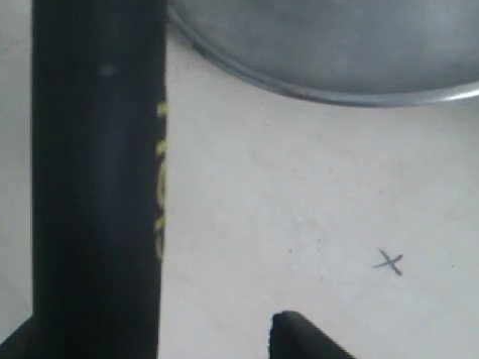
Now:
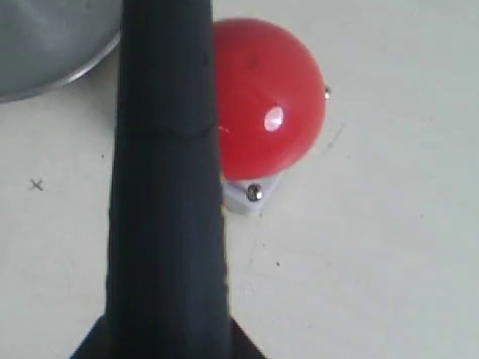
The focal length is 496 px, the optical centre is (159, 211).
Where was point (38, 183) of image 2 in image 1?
[395, 259]
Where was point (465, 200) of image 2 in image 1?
out of view
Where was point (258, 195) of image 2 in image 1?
out of view
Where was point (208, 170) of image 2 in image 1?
moved
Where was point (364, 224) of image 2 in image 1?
out of view
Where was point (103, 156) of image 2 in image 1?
out of view
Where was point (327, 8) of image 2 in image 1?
out of view
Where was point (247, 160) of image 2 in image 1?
out of view
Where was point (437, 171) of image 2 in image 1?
out of view
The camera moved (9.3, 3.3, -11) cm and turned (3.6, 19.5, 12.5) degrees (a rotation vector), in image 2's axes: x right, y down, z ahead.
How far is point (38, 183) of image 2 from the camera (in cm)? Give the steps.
Match in image 1: (395, 259)
Lens distortion: small
Corrected for the turn = (395, 259) rotated by (-3.6, -19.5, -12.5) degrees = (220, 254)
Parallax in x = 220 − 38 = 182 px
Pixels from centre = 220 − 159 = 61 px
Depth = (focal length × move right − pixels from centre × move ahead) / parallax = (496 × 9.3 − 61 × (-11)) / 182 = (4612.8 − (-671)) / 182 = 5283.8 / 182 = 29.0 cm
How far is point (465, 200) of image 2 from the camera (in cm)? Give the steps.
Match in image 1: out of view, so can't triangulate
Depth by eye ≈ 28.7 cm
